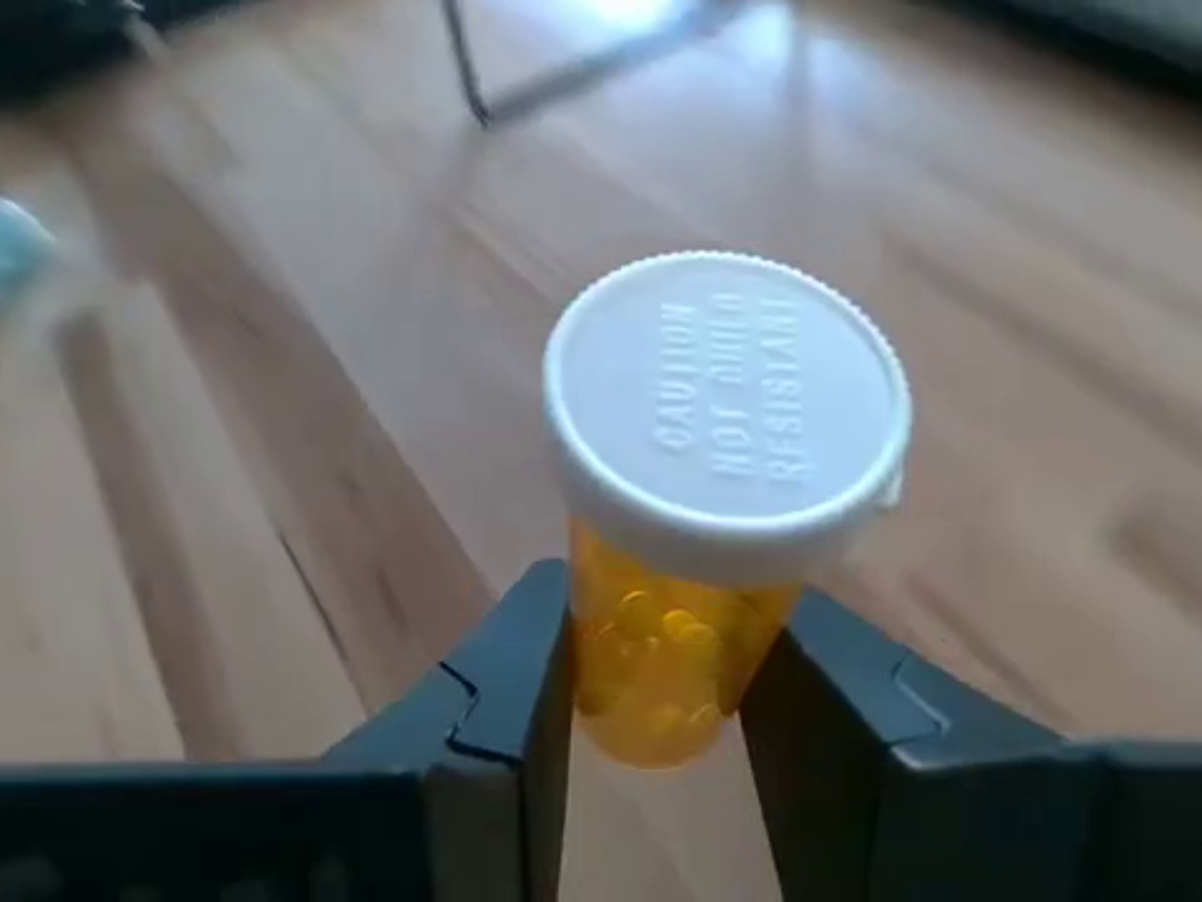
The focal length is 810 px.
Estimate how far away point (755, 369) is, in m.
0.061
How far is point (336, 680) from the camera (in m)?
0.210
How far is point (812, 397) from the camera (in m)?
0.059
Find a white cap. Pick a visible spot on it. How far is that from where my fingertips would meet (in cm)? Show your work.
Where the fingertips would meet: at (655, 589), depth ≈ 10.9 cm
White cap: at (724, 379), depth ≈ 6.0 cm
Ahead = object depth - fingertip depth = 6.0 - 10.9 = -4.9 cm
Right of the fingertips ≈ 0.0 cm
Down from the fingertips ≈ -2.4 cm
Distance = √(ahead² + right² + down²) = √((-4.9)² + 0.0² + (-2.4)²) = 5.5 cm
